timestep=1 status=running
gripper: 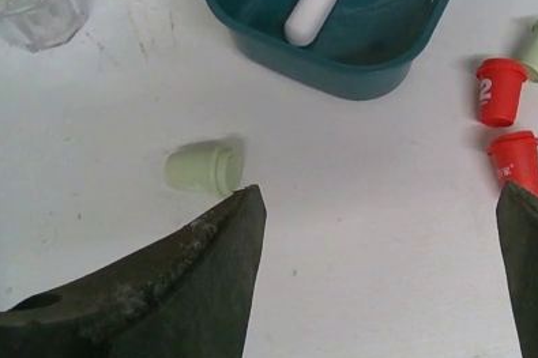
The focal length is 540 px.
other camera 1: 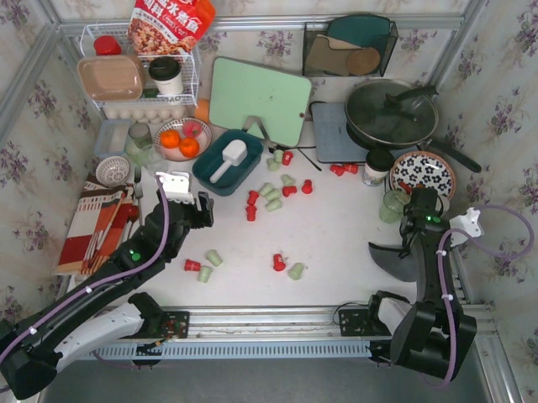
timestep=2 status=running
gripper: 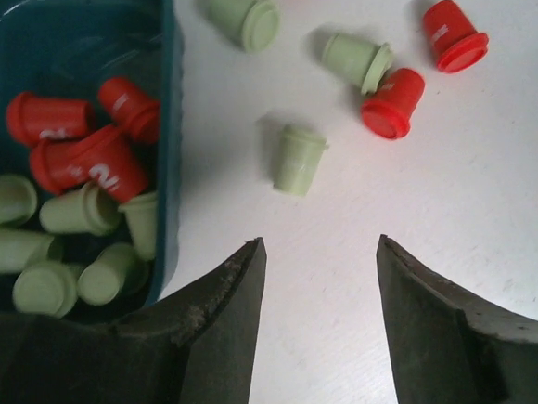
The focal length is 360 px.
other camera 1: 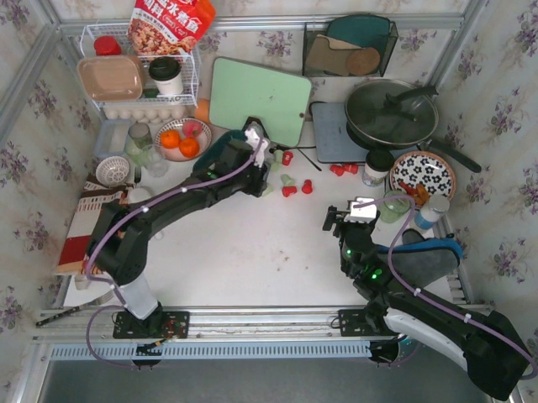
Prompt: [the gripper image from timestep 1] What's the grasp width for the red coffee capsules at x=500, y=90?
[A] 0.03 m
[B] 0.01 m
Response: [A]

